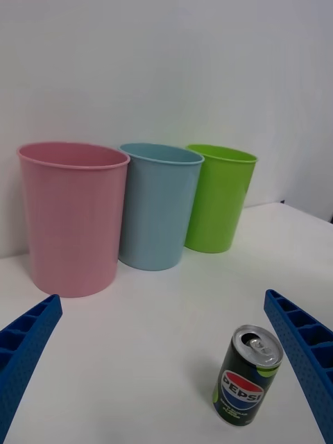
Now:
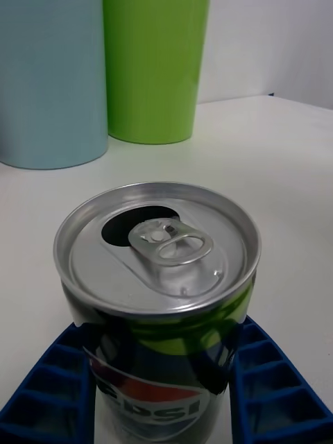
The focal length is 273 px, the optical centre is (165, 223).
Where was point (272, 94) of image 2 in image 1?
[283, 201]
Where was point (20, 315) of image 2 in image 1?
[174, 362]
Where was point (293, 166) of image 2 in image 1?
[299, 277]
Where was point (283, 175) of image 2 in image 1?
[293, 285]
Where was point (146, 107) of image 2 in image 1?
[208, 232]
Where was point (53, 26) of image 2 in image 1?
[176, 205]
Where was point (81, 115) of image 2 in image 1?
[176, 242]
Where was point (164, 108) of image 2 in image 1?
[219, 233]
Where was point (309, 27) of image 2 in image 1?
[311, 158]
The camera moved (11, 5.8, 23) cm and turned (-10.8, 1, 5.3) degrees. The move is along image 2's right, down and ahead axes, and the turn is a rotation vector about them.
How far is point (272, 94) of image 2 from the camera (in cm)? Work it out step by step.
Same point in image 1: (283, 201)
Lens distortion: small
With the camera's turn undone = (283, 201) rotated by (10.8, -1, -5.3) degrees = (277, 137)
Shift in y = 137 - 94 = 43 px
Pixels from centre = 137 - 223 = -86 px
Depth = (focal length * move down - pixels from centre * move ahead) / shift = (273 * 5.8 - (-86) * 23) / 43 = (1583.4 - (-1978)) / 43 = 3561.4 / 43 = 82.8 cm
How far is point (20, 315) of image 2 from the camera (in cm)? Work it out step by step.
Same point in image 1: (174, 362)
Lens distortion: small
With the camera's turn undone = (174, 362) rotated by (10.8, -1, -5.3) degrees = (178, 301)
Shift in x = 178 - 20 = 158 px
Pixels from centre = 178 - 165 = 13 px
Depth = (focal length * move right - pixels from centre * move ahead) / shift = (273 * 11 - 13 * 23) / 158 = (3003 - 299) / 158 = 2704 / 158 = 17.1 cm
